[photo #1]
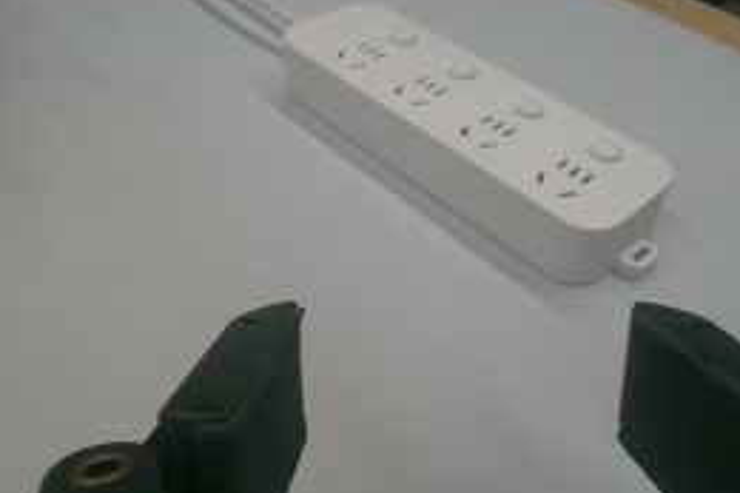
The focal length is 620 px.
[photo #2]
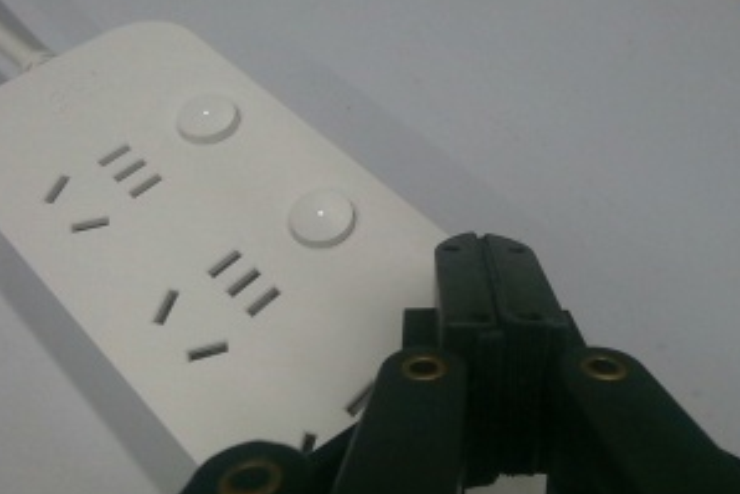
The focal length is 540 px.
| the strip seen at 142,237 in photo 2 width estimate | 6cm |
